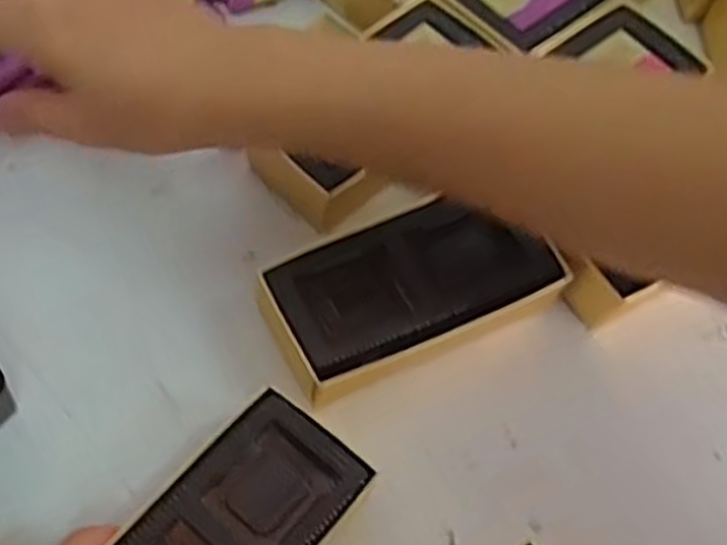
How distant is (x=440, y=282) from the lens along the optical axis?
0.342 m

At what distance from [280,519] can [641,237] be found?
15.8cm

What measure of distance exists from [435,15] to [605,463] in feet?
0.723

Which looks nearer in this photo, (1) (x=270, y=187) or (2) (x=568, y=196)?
(2) (x=568, y=196)

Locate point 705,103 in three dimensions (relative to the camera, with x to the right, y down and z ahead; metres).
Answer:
(0.101, -0.049, 0.275)

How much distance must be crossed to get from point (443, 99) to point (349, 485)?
0.141 metres

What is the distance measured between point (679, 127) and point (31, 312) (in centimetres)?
25.8

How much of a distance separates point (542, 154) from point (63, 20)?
0.579 ft

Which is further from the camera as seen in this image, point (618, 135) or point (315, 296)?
point (315, 296)

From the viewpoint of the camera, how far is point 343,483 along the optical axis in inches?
11.45

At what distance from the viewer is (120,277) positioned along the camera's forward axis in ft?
1.172

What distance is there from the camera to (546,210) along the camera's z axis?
0.305 metres

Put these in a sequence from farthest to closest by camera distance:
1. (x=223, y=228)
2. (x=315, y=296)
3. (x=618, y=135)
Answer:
(x=223, y=228)
(x=315, y=296)
(x=618, y=135)

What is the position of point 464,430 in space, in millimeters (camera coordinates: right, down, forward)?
(40, 66, 336)

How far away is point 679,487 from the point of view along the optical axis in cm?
33.9

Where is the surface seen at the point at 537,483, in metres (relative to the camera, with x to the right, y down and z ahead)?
(0.068, 0.086, 0.330)

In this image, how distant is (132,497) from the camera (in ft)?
1.001

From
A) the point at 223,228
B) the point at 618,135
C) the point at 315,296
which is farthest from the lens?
the point at 223,228

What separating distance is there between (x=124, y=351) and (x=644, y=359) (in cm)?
22.3

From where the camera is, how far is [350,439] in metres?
0.326

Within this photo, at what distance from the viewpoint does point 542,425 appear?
1.122 feet

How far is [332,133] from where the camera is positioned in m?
0.315

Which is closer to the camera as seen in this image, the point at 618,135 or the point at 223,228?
the point at 618,135
